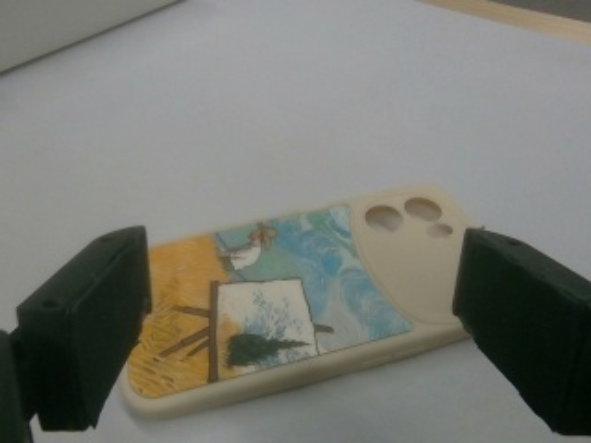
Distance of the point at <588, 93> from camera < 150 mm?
nope
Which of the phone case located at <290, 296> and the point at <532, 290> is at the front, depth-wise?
point at <532, 290>
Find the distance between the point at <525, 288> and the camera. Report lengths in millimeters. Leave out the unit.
81
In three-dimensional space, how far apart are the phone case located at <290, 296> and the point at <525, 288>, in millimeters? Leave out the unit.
102
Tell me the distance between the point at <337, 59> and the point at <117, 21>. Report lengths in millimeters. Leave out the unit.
215
